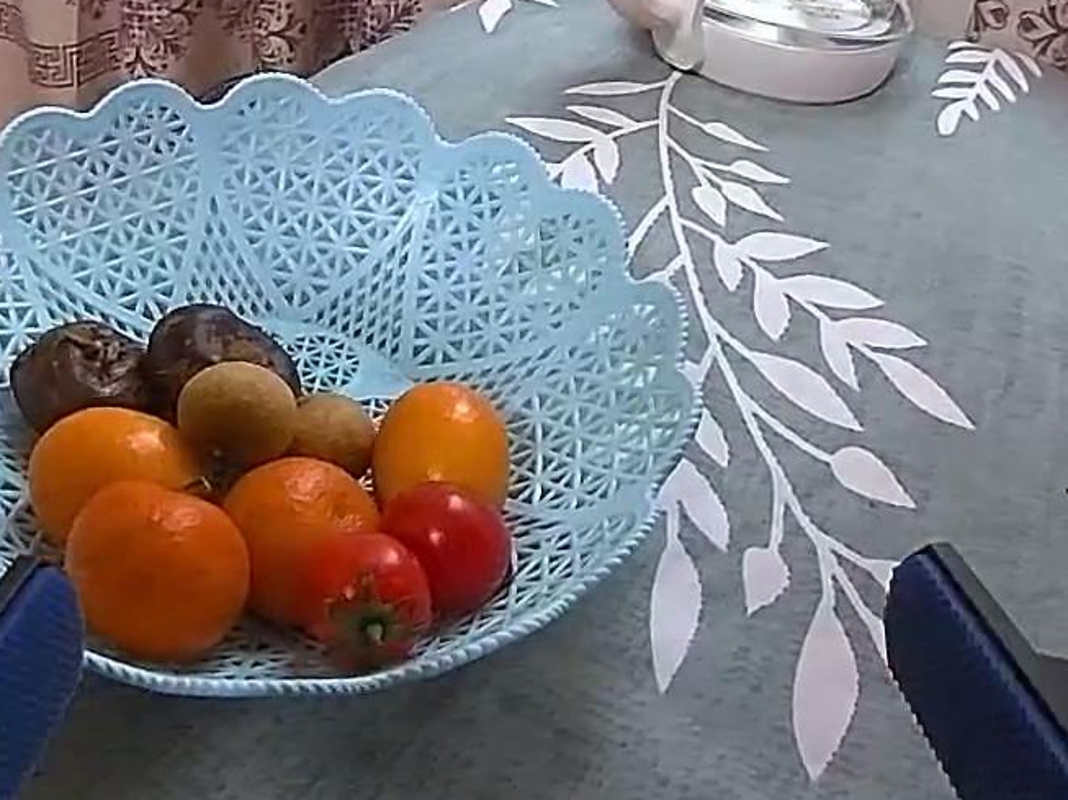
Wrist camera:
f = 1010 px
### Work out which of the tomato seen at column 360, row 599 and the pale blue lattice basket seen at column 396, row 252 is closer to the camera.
the tomato

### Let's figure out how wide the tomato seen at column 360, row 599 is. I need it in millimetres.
I'd estimate 26 millimetres.

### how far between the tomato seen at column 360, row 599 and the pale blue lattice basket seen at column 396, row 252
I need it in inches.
Straight line: 6.1 inches.

